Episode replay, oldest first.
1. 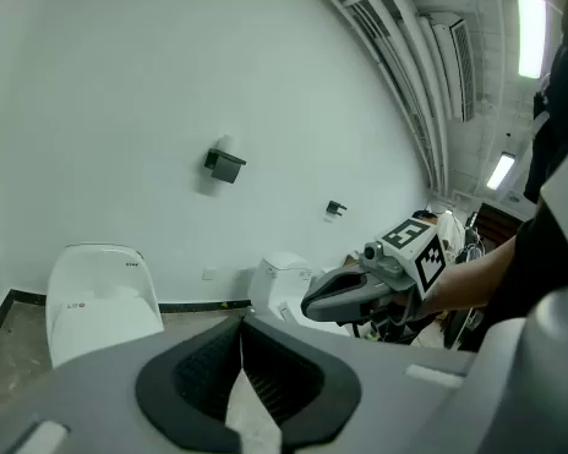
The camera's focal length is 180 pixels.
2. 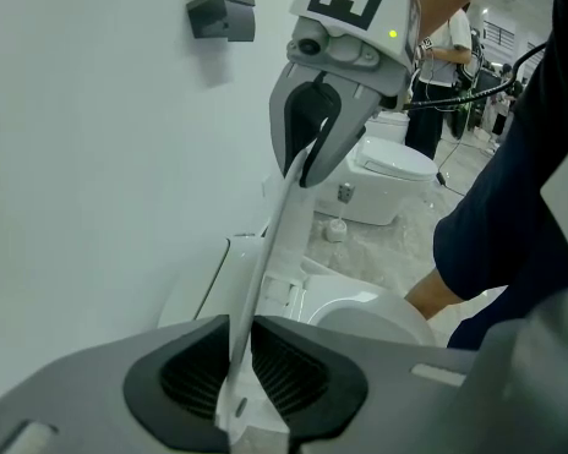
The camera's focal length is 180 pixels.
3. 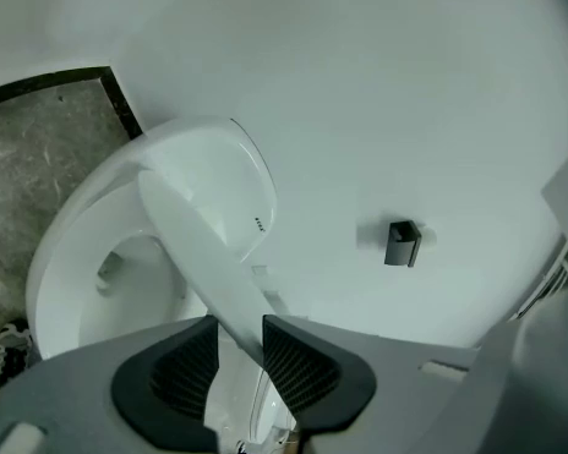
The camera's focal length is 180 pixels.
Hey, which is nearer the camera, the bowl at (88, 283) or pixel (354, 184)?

The bowl at (88, 283) is closest.

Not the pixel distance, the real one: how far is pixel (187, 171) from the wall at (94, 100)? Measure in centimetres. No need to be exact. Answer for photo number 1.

Approximately 55 cm.

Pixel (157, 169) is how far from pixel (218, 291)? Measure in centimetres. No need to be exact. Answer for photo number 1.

Around 93 cm.

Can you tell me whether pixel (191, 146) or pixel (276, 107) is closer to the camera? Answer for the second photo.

Pixel (276, 107) is closest.

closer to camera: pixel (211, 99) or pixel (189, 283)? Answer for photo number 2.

Pixel (189, 283), I think.

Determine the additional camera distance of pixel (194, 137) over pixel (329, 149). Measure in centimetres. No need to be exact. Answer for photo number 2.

About 29 cm.

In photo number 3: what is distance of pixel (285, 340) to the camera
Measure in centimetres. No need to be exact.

9 cm from the camera.

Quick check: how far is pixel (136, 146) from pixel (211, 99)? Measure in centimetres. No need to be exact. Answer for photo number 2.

Approximately 28 cm.

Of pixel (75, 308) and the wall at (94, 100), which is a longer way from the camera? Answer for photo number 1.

The wall at (94, 100), it's more distant.

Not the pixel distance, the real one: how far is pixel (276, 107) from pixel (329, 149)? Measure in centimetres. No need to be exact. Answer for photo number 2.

Looks like 7 cm.

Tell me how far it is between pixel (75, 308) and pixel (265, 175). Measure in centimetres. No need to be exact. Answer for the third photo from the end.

Approximately 114 cm.

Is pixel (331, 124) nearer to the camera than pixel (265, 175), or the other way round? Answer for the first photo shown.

pixel (265, 175)

